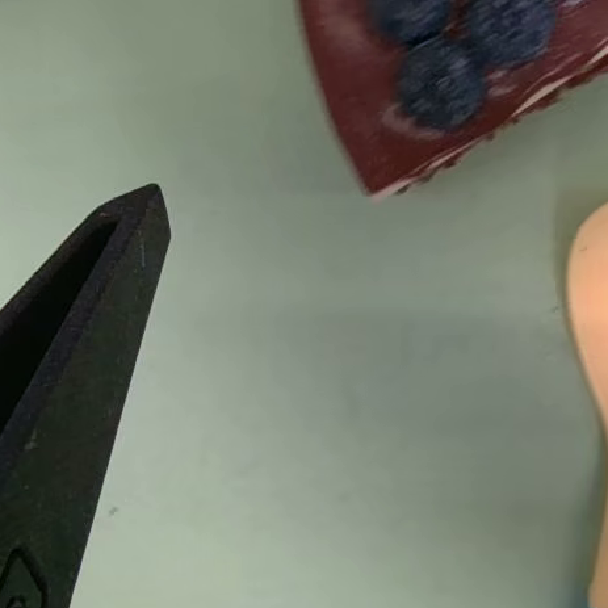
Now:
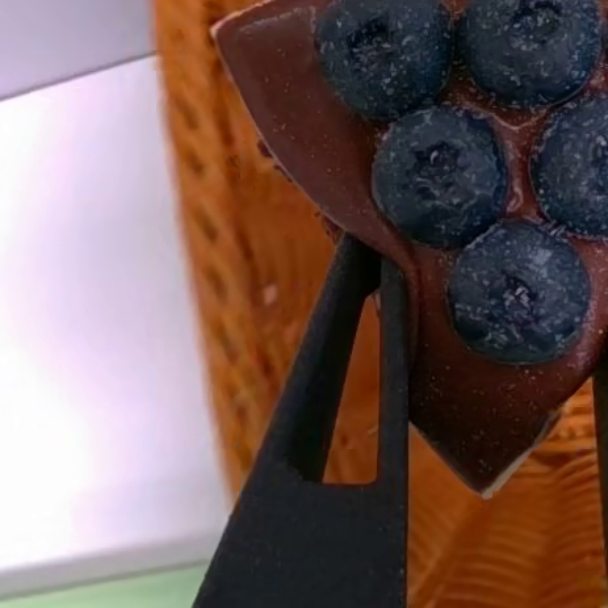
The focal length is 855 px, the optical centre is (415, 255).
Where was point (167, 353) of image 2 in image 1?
out of view
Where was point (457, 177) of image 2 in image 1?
moved
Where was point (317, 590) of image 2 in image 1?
on the gripper
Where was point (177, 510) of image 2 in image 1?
out of view
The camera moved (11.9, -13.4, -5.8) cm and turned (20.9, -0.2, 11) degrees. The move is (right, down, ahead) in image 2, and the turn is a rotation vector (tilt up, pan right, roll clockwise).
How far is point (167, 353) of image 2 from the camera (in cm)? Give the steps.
Same point in image 1: out of view, so can't triangulate
Depth ≈ 27.5 cm
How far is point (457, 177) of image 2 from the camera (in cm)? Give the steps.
Same point in image 1: it moved, so can't triangulate
Depth ≈ 8.3 cm
